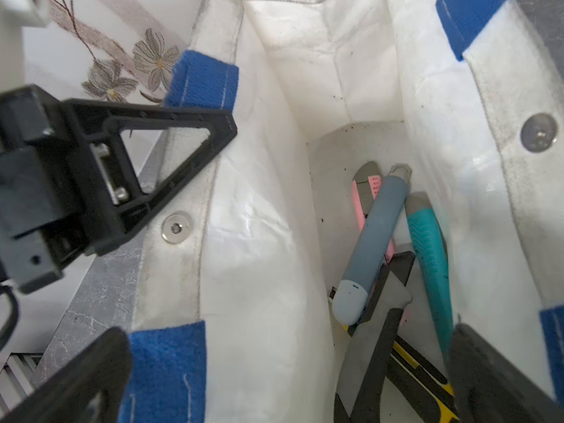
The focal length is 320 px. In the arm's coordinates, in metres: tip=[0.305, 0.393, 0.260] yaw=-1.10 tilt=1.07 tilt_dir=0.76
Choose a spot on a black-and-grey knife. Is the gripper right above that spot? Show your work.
Black-and-grey knife: pixel (367, 363)
Where the gripper would land: (407, 363)
Error right in the image: about -0.023 m
Error up in the image: about -0.001 m
Image right, in the arm's axes = (cos(yaw), sin(yaw)) = (cos(-1.10), sin(-1.10)) = (0.454, -0.891)
Image up, in the arm's axes = (-sin(yaw), cos(yaw)) = (0.891, 0.454)
Move = error right * image right + error up * image up = -0.023 * (0.454, -0.891) + (-0.001) * (0.891, 0.454) = (-0.011, 0.020) m
Goal = tip + move = (0.305, 0.393) + (-0.011, 0.020) = (0.294, 0.413) m
Distance to move = sqrt((-0.011)^2 + 0.020^2) = 0.023 m
Lined up (within 0.02 m)? 0.023 >= 0.02, so no
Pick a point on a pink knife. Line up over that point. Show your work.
Pink knife: pixel (364, 195)
Where the gripper would land: (407, 363)
Error right in the image: about -0.019 m
Error up in the image: about 0.150 m
Image right, in the arm's axes = (cos(yaw), sin(yaw)) = (cos(-1.10), sin(-1.10)) = (0.454, -0.891)
Image up, in the arm's axes = (-sin(yaw), cos(yaw)) = (0.891, 0.454)
Move = error right * image right + error up * image up = -0.019 * (0.454, -0.891) + 0.150 * (0.891, 0.454) = (0.125, 0.085) m
Goal = tip + move = (0.305, 0.393) + (0.125, 0.085) = (0.430, 0.478) m
Distance to move = sqrt(0.125^2 + 0.085^2) = 0.151 m
Lined up before the move (within 0.02 m)? 0.151 >= 0.02, so no
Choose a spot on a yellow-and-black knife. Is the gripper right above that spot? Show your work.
Yellow-and-black knife: pixel (422, 387)
Where the gripper would land: (407, 363)
Error right in the image: about 0.009 m
Error up in the image: about -0.016 m
Image right, in the arm's axes = (cos(yaw), sin(yaw)) = (cos(-1.10), sin(-1.10)) = (0.454, -0.891)
Image up, in the arm's axes = (-sin(yaw), cos(yaw)) = (0.891, 0.454)
Move = error right * image right + error up * image up = 0.009 * (0.454, -0.891) + (-0.016) * (0.891, 0.454) = (-0.010, -0.015) m
Goal = tip + move = (0.305, 0.393) + (-0.010, -0.015) = (0.295, 0.378) m
Distance to move = sqrt((-0.010)^2 + (-0.015)^2) = 0.018 m
Lined up (within 0.02 m)? 0.018 < 0.02, so yes
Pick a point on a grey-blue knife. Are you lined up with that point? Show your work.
Grey-blue knife: pixel (372, 245)
Where the gripper would land: (407, 363)
Error right in the image: about -0.011 m
Error up in the image: about 0.089 m
Image right, in the arm's axes = (cos(yaw), sin(yaw)) = (cos(-1.10), sin(-1.10)) = (0.454, -0.891)
Image up, in the arm's axes = (-sin(yaw), cos(yaw)) = (0.891, 0.454)
Move = error right * image right + error up * image up = -0.011 * (0.454, -0.891) + 0.089 * (0.891, 0.454) = (0.074, 0.050) m
Goal = tip + move = (0.305, 0.393) + (0.074, 0.050) = (0.379, 0.443) m
Distance to move = sqrt(0.074^2 + 0.050^2) = 0.089 m
Lined up (within 0.02 m)? 0.089 >= 0.02, so no
